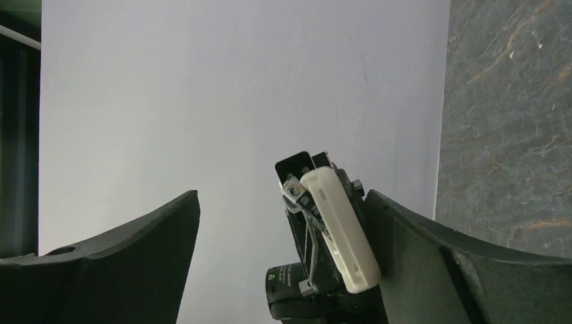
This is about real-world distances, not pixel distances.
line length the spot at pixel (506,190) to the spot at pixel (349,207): 40 centimeters
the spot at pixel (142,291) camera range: 9 centimeters
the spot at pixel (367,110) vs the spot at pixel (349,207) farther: the spot at pixel (367,110)
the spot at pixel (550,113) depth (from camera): 34 centimeters
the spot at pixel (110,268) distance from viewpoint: 7 centimeters
